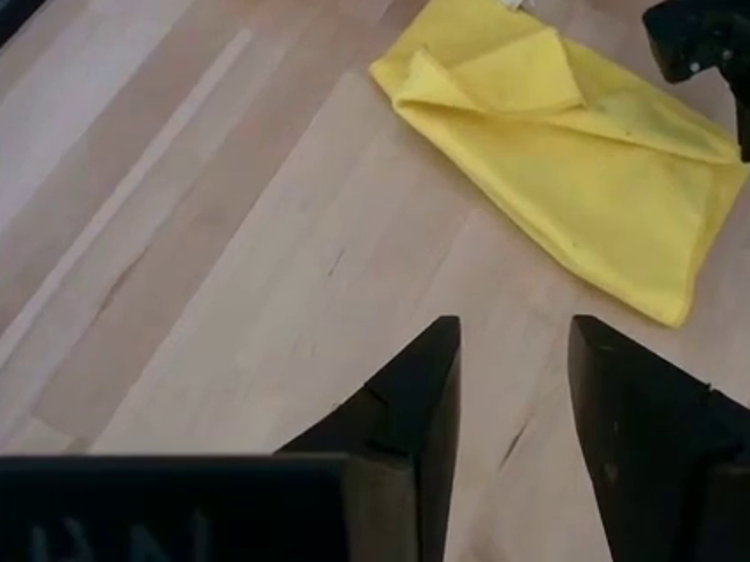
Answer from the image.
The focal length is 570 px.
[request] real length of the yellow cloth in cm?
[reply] 28.9cm
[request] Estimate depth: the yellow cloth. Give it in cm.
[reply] 43.1cm
